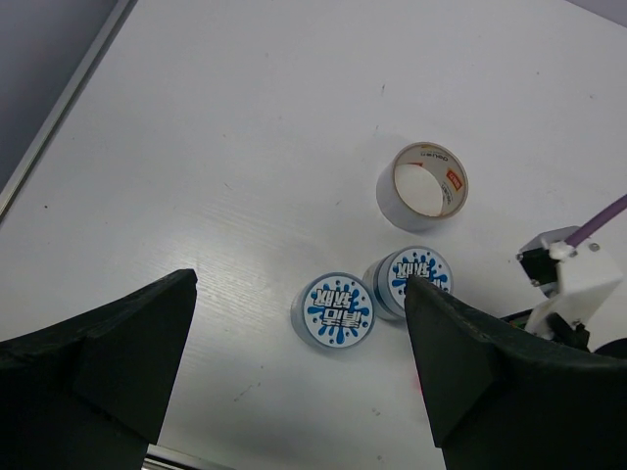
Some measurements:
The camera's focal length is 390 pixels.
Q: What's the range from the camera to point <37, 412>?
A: 6.6 cm
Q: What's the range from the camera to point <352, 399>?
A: 36.8 cm
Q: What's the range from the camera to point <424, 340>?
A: 12.1 cm
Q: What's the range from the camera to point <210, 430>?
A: 34.1 cm
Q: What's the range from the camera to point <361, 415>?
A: 36.6 cm
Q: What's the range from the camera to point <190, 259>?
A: 37.2 cm
